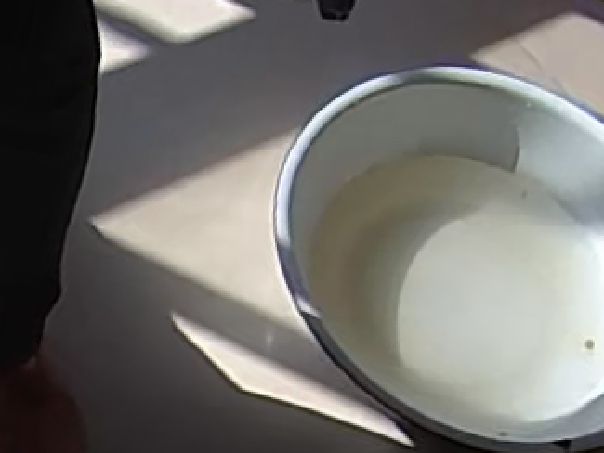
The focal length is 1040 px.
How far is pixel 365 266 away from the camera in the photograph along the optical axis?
40.56 inches

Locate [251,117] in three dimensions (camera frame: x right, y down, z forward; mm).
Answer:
(-58, -125, 1197)

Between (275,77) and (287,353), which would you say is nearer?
(287,353)

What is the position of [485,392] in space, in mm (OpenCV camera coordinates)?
(184, 167, 1065)

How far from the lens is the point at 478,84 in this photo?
108.7cm

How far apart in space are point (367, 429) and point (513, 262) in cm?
24.9

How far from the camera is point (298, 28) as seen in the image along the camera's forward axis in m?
1.224

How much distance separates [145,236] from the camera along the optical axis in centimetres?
101.9

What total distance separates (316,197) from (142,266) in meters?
0.186

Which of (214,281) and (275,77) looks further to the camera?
(275,77)

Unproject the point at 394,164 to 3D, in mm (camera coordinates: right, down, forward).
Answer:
(94, -63, 1060)

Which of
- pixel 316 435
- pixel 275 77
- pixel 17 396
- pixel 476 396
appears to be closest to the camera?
pixel 17 396

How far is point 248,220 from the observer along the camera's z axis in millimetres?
1048

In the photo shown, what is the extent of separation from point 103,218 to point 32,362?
200 millimetres

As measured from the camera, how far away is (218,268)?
102.6cm

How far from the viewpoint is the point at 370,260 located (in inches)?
40.69

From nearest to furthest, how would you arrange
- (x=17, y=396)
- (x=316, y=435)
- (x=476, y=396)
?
(x=17, y=396) → (x=316, y=435) → (x=476, y=396)

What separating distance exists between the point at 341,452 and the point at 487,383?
187 mm

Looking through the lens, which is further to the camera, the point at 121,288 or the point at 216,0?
the point at 216,0

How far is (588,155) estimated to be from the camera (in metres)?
1.075

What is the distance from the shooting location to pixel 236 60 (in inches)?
47.46

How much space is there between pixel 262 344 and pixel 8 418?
0.915ft

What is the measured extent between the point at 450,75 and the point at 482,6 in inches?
12.39
